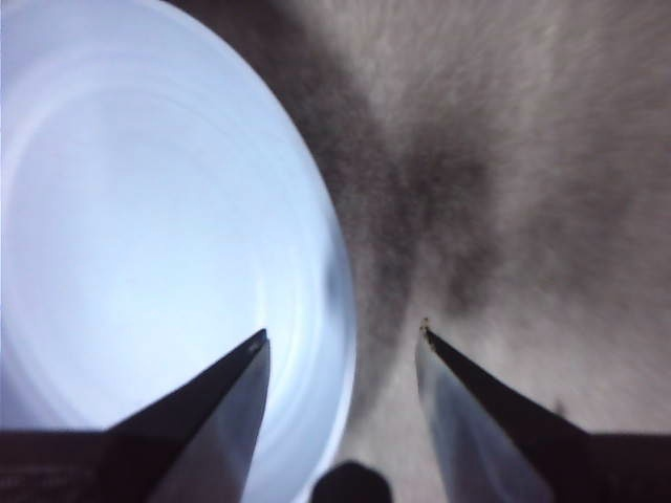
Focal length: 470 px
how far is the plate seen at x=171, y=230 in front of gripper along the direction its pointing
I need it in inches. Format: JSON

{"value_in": 2.4}

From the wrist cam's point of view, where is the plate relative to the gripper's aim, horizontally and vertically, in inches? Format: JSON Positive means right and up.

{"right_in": -2.5, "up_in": 0.6}

